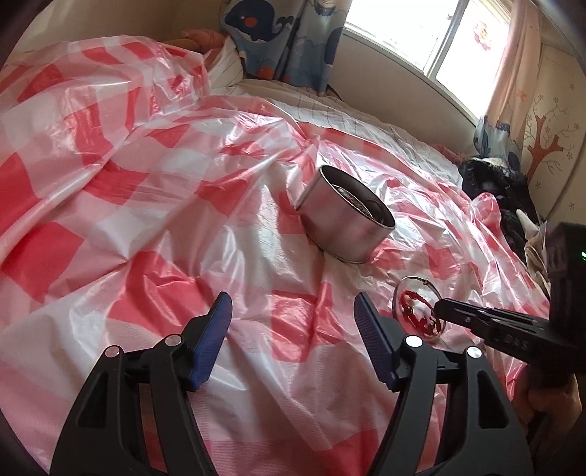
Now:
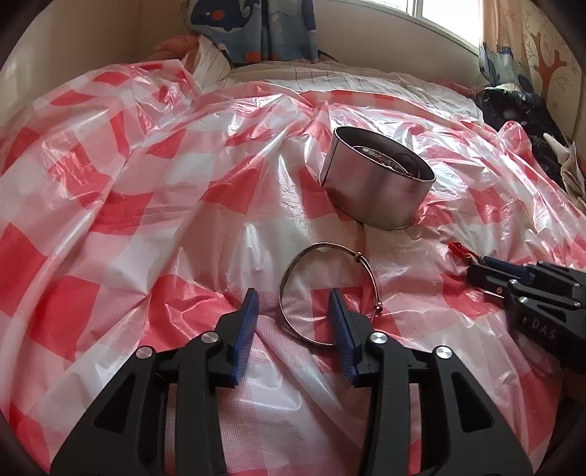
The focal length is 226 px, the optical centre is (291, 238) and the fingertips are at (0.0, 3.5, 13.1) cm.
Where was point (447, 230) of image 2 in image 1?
[396, 275]
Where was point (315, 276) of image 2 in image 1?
[277, 283]
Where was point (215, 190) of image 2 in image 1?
[208, 190]
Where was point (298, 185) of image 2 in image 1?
[277, 205]
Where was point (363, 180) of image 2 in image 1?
[333, 215]
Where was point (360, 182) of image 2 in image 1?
[329, 215]
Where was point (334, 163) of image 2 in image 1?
[312, 194]
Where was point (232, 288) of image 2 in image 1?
[203, 274]
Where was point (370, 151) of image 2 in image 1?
[344, 192]
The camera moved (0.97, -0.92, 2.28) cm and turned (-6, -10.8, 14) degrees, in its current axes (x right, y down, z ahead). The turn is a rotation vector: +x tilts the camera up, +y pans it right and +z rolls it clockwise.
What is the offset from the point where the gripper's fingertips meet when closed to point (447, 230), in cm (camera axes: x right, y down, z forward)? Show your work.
Match in image 1: (396, 275)
Lens distortion: too large to triangulate
Depth ≈ 17.2 cm
Right of the camera ≈ 14.4 cm
Down from the camera ≈ -0.7 cm
Offset = (right, down, depth) - fingertips = (14.4, -0.7, 17.2) - (0.0, 3.5, 13.1) = (14.4, -4.2, 4.1) cm
Between the fingers? no
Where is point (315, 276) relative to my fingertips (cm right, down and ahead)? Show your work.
Match in image 1: (277, 283)
Lens distortion: small
Without the rotation = (277, 283) rotated by (6, 10.8, -14) degrees = (328, 256)
Parallax in y = 256 - 276 = -20 px
Pixels from centre = 256 - 238 = 18 px
Depth = (focal length · move down - pixels from centre · move ahead) / parallax = (226 · (-0.92) - 18 · 2.28) / (-20) = (-207.92 - 41.04) / (-20) = -248.96 / (-20) = 12.4 cm
Right of the camera = (x - centre x) · depth / focal length = (315 - 291) · 12.4 / 226 = 1.3 cm
Down from the camera = (y - centre y) · depth / focal length = (276 - 238) · 12.4 / 226 = 2.1 cm
Offset = (right, down, depth) - fingertips = (1.3, 2.1, 12.4) - (0.0, 3.5, 13.1) = (1.3, -1.4, -0.7) cm
Between the fingers? maybe
